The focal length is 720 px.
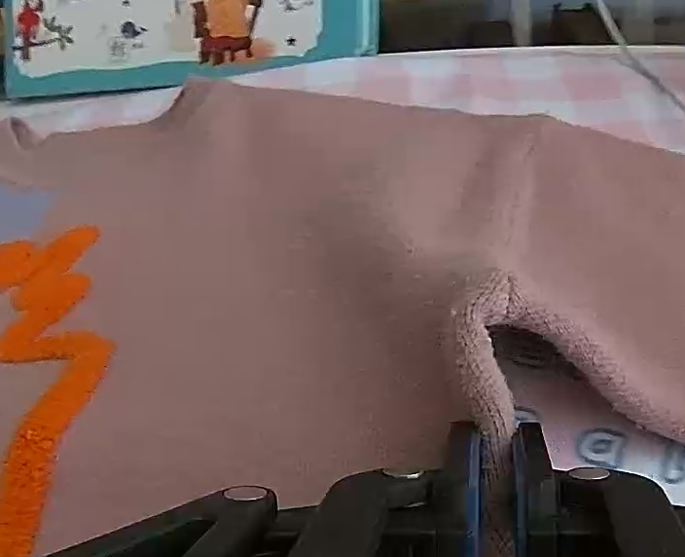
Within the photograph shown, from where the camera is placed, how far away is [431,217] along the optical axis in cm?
21.4

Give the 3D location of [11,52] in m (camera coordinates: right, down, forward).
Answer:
(-0.223, -0.143, 0.427)

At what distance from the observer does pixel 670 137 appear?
28.4 cm

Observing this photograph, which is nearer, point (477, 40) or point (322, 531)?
point (322, 531)

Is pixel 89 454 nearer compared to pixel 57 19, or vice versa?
pixel 89 454

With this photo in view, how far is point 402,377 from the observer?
0.17 m

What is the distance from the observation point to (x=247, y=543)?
0.267 feet

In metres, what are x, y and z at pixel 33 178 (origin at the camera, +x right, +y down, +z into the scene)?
(-0.149, -0.046, 0.324)

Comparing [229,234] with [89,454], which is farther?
[229,234]

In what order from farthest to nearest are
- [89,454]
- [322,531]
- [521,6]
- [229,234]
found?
[521,6]
[229,234]
[89,454]
[322,531]

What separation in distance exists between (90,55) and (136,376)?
28.7 cm

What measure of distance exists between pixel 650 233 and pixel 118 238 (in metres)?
0.19

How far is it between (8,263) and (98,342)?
3.27 inches

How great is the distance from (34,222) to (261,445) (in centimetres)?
18.2

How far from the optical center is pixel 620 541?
7.3 cm

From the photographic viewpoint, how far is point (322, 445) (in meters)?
0.16

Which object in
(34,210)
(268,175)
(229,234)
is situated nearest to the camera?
(229,234)

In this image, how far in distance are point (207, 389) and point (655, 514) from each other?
0.13 m

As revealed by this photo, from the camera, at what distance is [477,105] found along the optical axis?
12.91 inches

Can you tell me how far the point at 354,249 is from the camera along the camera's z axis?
0.21 m

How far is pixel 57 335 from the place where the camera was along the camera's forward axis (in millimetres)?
230

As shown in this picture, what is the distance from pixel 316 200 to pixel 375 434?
0.10 metres

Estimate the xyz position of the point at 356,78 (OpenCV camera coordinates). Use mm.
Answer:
(5, -101, 360)
